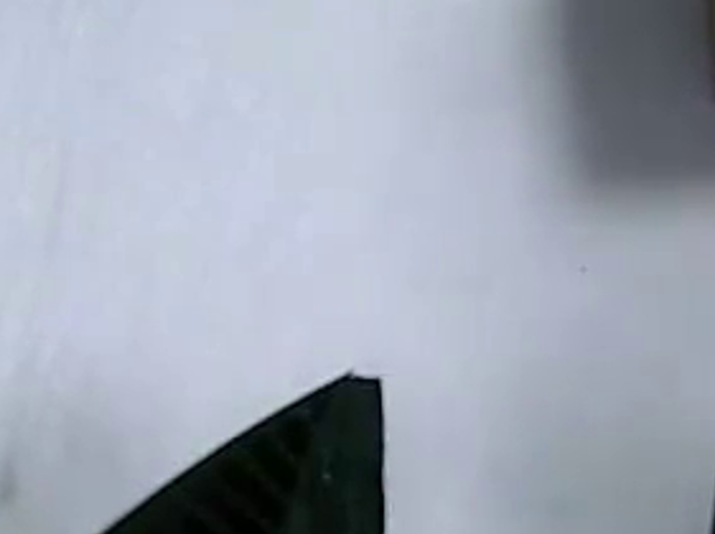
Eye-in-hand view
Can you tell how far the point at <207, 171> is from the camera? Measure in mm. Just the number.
228

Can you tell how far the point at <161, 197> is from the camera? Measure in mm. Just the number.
227

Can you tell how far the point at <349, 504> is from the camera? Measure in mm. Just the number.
126

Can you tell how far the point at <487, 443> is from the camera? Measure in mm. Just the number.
195

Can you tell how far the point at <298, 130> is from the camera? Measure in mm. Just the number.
231

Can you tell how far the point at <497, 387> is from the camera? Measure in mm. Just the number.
199

